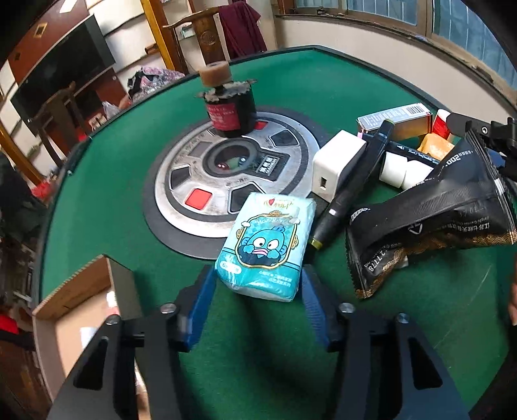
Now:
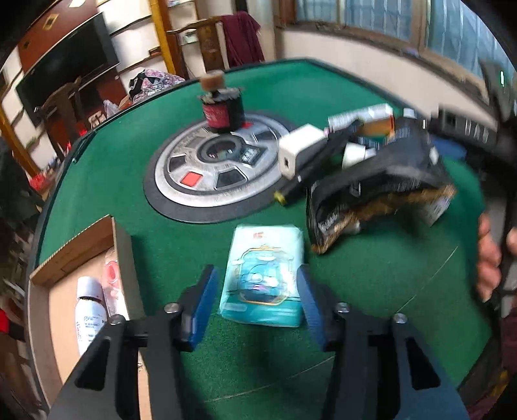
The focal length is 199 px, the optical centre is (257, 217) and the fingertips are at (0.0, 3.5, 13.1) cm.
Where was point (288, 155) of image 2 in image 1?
[327, 174]
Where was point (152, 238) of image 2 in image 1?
[157, 276]
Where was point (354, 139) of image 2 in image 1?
[389, 146]
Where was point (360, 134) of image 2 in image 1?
[393, 138]
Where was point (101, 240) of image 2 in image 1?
[99, 281]
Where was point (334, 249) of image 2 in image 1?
[379, 289]
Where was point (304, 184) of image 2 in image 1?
[347, 215]
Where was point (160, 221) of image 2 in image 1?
[164, 255]
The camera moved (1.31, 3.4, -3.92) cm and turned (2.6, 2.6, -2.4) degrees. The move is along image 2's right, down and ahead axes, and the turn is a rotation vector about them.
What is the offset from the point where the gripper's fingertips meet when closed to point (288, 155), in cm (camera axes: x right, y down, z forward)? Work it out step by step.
In image 1: (327, 174)
Lens distortion: small
Corrected for the turn = (327, 174) rotated by (-2.6, -2.6, 2.4) degrees = (318, 187)
Disparity in y = 187 - 155 = 32 px
Pixels from centre = 187 - 217 = -30 px
Depth = (focal length * move down - pixels from centre * move ahead) / disparity = (199 * 3.4 - (-30) * (-3.92)) / 32 = (676.6 - 117.6) / 32 = 559 / 32 = 17.5 cm
Right of the camera ≈ 2.8 cm
Down from the camera ≈ -5.7 cm
From the fingertips = (right, down, depth) - fingertips = (2.8, -5.7, 17.5) - (0.0, 3.5, 13.1) = (2.8, -9.2, 4.4) cm
Between the fingers? no
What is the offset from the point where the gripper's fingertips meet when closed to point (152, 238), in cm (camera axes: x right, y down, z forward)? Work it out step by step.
In image 1: (157, 276)
Lens distortion: too large to triangulate
Depth by eye ≈ 18.9 cm
Right of the camera ≈ -11.1 cm
Down from the camera ≈ 2.2 cm
From the fingertips = (right, down, depth) - fingertips = (-11.1, 2.2, 18.9) - (0.0, 3.5, 13.1) = (-11.1, -1.3, 5.8) cm
Between the fingers? no
